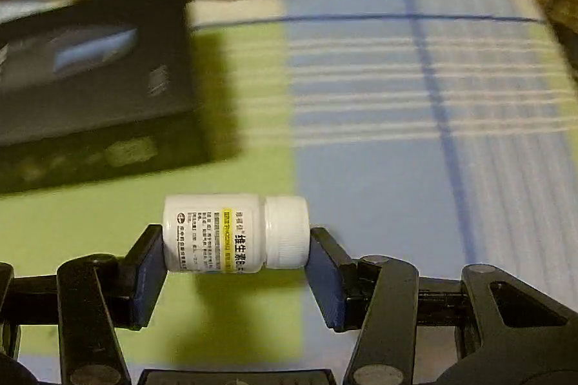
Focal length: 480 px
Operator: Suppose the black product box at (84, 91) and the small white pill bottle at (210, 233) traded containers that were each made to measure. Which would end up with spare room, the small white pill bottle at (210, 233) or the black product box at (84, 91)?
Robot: The small white pill bottle.
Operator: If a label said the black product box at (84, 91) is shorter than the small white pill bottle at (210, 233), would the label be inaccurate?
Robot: Yes.
